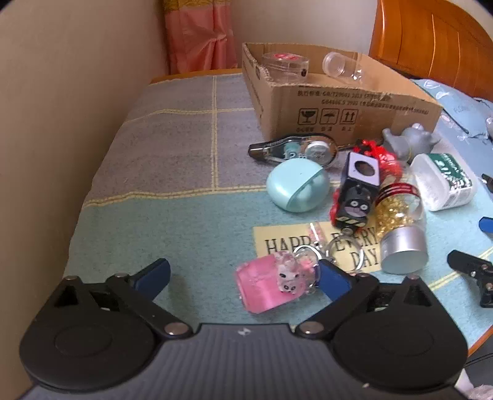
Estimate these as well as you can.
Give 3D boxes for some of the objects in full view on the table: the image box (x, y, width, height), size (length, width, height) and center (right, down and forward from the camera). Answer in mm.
- pink keychain: [236, 251, 71, 63]; [36, 29, 34]; [13, 52, 131] mm
- light blue oval case: [266, 158, 64, 54]; [52, 44, 22]; [43, -10, 191] mm

